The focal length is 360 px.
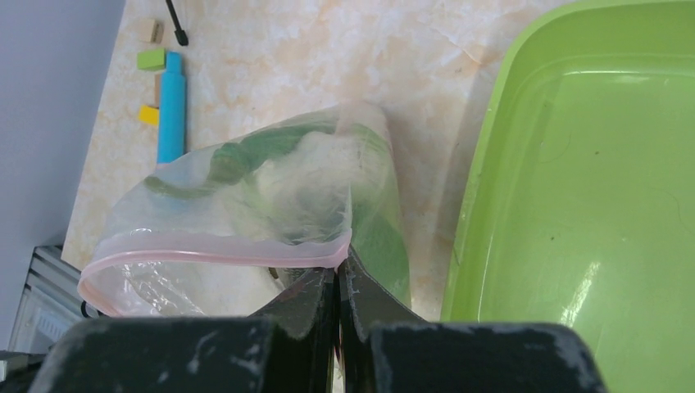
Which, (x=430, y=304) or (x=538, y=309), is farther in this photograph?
(x=430, y=304)

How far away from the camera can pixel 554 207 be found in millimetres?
345

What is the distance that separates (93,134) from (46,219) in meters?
0.187

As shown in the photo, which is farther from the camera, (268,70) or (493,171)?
(268,70)

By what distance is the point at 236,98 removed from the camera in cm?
48.5

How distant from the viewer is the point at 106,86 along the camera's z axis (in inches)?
22.77

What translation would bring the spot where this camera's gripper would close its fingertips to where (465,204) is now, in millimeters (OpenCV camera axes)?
(103, -16, 151)

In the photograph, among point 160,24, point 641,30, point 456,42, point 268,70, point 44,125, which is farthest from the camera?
point 44,125

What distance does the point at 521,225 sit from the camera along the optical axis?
35.4 centimetres

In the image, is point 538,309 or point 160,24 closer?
point 538,309

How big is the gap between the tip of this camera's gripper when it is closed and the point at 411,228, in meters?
0.257

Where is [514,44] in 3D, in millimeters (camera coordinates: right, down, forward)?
(137, -127, 290)

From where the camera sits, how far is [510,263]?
357 millimetres

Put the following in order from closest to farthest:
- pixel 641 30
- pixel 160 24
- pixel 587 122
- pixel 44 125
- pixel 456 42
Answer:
pixel 641 30 < pixel 587 122 < pixel 456 42 < pixel 160 24 < pixel 44 125

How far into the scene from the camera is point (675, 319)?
0.310 m

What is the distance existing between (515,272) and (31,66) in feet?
2.408

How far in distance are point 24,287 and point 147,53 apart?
488 mm

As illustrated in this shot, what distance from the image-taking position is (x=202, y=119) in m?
0.505

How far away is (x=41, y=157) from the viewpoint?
58.7 centimetres

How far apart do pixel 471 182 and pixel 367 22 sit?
24.6cm

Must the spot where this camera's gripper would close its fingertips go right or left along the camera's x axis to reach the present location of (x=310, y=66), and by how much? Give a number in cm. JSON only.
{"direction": "left", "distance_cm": 4.3}

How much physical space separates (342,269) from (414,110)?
0.323 meters

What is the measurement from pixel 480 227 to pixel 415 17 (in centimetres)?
24.6

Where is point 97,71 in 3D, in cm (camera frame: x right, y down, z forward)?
(-43.9, -22.3, 61.3)

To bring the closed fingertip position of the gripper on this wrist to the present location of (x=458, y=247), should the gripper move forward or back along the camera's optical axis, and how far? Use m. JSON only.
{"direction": "forward", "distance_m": 0.150}

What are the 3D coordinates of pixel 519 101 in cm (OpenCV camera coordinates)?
(17.1, -9.8, 35.2)

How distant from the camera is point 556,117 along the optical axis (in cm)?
34.6
